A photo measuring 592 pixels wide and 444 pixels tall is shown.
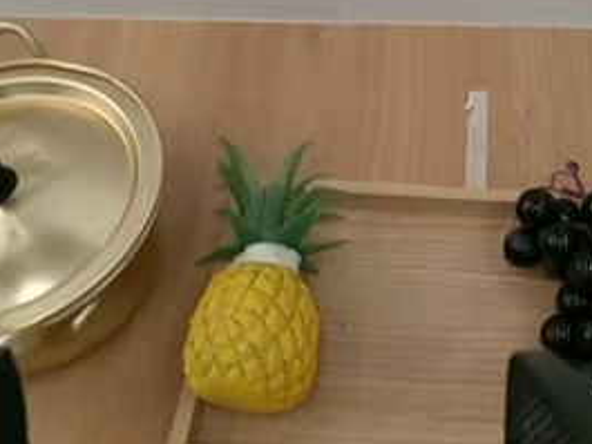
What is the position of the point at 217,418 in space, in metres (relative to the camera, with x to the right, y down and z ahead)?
(-0.036, 0.092, 0.420)

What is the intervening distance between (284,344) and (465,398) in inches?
3.66

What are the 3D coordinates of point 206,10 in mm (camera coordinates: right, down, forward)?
(-60, -145, 586)

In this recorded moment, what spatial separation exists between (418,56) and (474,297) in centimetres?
18.2

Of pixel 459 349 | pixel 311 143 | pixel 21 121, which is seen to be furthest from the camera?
pixel 311 143

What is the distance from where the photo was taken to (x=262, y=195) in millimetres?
434

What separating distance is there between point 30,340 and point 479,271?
218 millimetres

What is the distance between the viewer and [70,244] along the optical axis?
0.411m

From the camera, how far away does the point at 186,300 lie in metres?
0.471

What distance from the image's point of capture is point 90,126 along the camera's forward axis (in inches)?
17.83

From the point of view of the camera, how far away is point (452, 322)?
430 mm

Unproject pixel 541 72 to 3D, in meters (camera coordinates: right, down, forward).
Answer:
(0.153, -0.093, 0.526)

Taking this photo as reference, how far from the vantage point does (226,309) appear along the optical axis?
388 millimetres

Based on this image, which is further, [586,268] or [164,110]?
[164,110]

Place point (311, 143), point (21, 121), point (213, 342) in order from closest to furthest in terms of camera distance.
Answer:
point (213, 342), point (21, 121), point (311, 143)

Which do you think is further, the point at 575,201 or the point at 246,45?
the point at 246,45

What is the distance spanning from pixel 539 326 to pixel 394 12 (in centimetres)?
24.1

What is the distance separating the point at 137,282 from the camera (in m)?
0.445

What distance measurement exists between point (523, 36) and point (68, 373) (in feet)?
1.115

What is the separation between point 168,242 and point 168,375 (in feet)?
0.263

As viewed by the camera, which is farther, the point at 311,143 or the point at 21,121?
the point at 311,143

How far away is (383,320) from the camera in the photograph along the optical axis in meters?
0.437

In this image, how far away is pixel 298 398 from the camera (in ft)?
1.288
